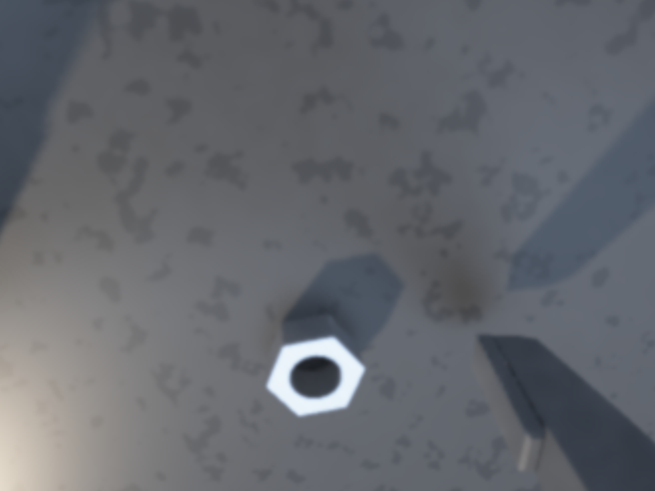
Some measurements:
the nut at 320,382 depth value (meters): 0.100
the spot at 482,198 camera depth (meters): 0.093
est. distance the spot at 558,270 to the spot at 278,0 (meters): 0.059
the spot at 344,54 camera depth (meters): 0.081
distance from camera to the spot at 278,0 (meters): 0.077
distance camera to the spot at 558,270 (meters): 0.100
measured depth of the spot at 84,270 (meters): 0.090
